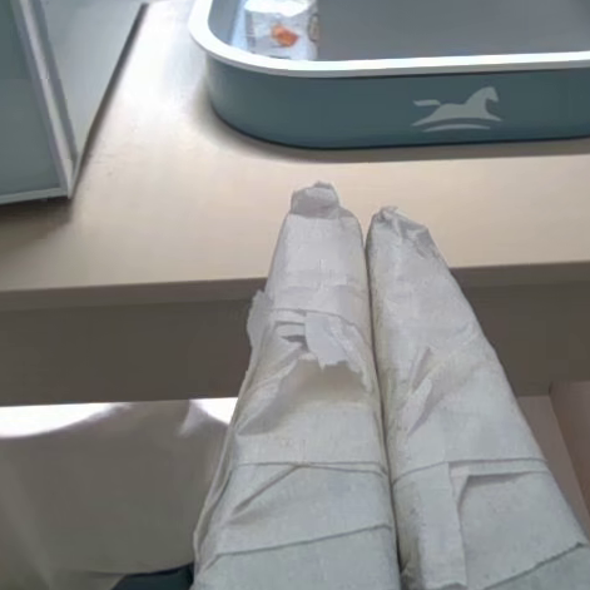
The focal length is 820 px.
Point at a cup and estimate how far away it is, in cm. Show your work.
Pixel: (282, 23)
Opposite edges: (244, 23), (316, 23)
Apparent size = 316 - 244 = 72 px
Actual size ~ 5.0 cm
Depth = focal length * actual size / apparent size = 820 * 5.0 / 72 = 56.9 cm
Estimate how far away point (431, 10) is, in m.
0.72
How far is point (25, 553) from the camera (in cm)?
76.3
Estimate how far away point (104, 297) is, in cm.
45.0
